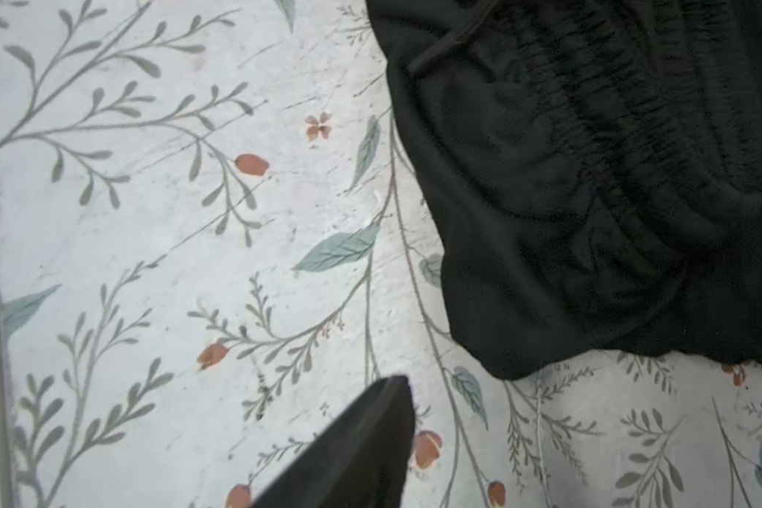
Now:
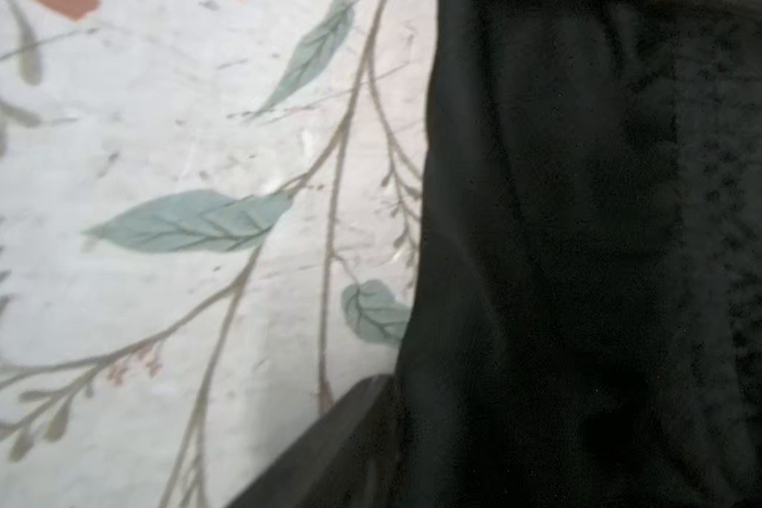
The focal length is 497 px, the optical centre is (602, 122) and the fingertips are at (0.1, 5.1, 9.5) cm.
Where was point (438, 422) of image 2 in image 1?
[470, 296]
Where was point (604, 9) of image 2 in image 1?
[468, 51]
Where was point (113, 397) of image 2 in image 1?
[327, 344]
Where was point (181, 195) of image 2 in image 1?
[328, 239]
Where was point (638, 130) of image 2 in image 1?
[508, 97]
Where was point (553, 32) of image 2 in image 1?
[452, 79]
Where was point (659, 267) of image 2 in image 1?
[557, 158]
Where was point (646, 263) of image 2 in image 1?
[549, 160]
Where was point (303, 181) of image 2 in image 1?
[381, 214]
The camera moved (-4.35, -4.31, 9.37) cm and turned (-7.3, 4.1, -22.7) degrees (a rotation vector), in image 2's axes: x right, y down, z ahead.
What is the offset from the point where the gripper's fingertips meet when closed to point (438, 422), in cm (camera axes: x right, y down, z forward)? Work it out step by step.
Same point in image 1: (470, 296)
Lens distortion: small
Corrected for the turn = (470, 296) rotated by (7.3, -4.1, 22.7) degrees = (391, 162)
Disparity in y = 162 − 422 = -260 px
Pixels from centre = 162 − 122 = 40 px
Depth = (focal length × move down − pixels from centre × move ahead) ÷ disparity = (497 × (-4.31) − 40 × 9.37) ÷ (-260) = (-2142.07 − 374.8) ÷ (-260) = -2516.87 ÷ (-260) = 9.7 cm
Right of the camera ≈ -3.2 cm
Down from the camera ≈ 5.5 cm
Offset = (right, down, depth) − fingertips = (-3.2, 5.5, 9.7) − (0.1, 5.1, 9.5) = (-3.3, 0.4, 0.2) cm
Would closing now pinch that exact spot? maybe
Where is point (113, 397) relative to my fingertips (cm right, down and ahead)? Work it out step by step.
Same point in image 1: (327, 344)
Lens distortion: small
Corrected for the turn = (327, 344) rotated by (7.3, -4.1, 22.7) degrees = (235, 153)
Disparity in y = 153 − 397 = -244 px
Pixels from centre = 153 − 122 = 31 px
Depth = (focal length × move down − pixels from centre × move ahead) ÷ disparity = (497 × (-4.31) − 31 × 9.37) ÷ (-244) = (-2142.07 − 290.47) ÷ (-244) = -2432.54 ÷ (-244) = 10.0 cm
Right of the camera ≈ -9.8 cm
Down from the camera ≈ 5.2 cm
Offset = (right, down, depth) − fingertips = (-9.8, 5.2, 10.0) − (0.1, 5.1, 9.5) = (-9.9, 0.1, 0.5) cm
Would closing now pinch that exact spot? no
